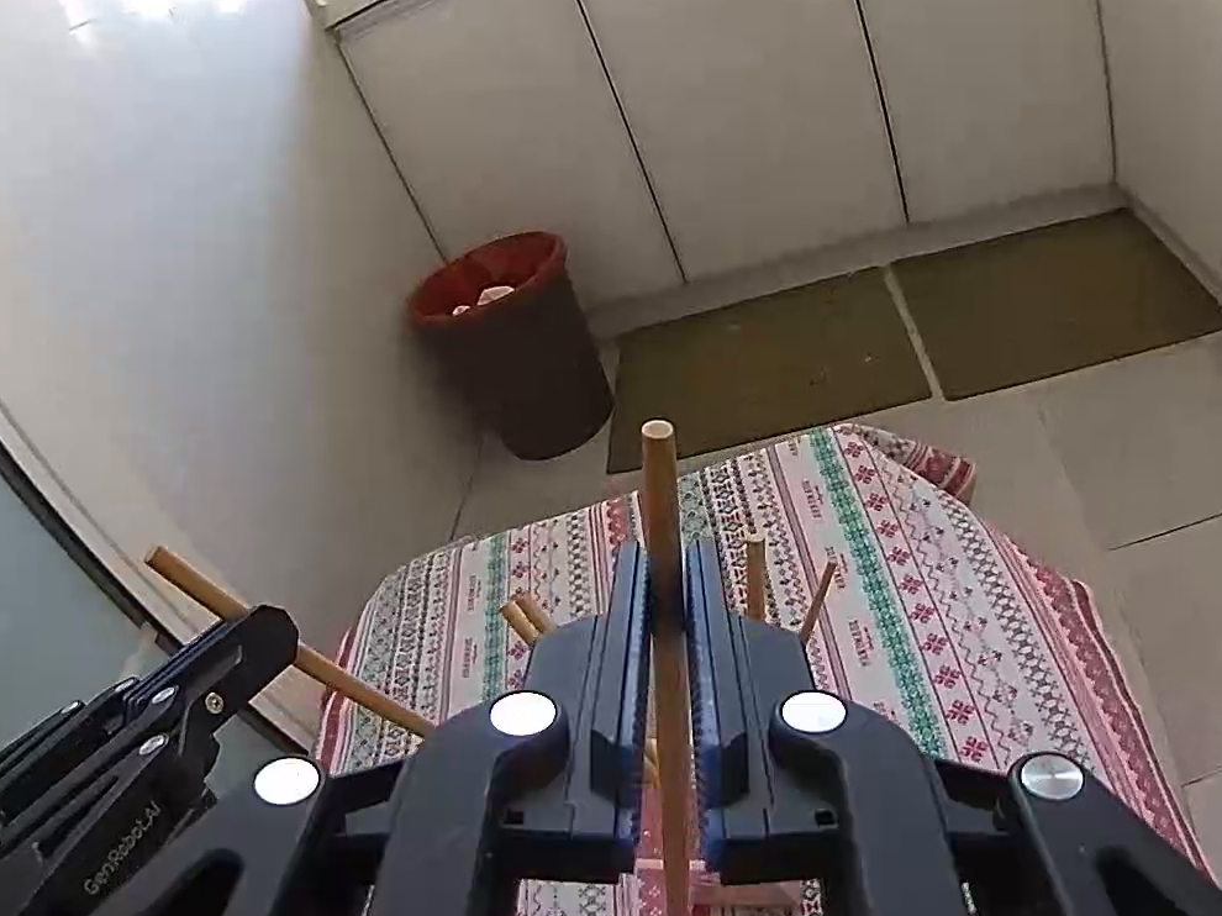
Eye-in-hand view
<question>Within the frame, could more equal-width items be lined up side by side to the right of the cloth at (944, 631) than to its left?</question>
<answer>no</answer>
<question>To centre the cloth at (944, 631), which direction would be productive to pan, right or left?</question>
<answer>right</answer>
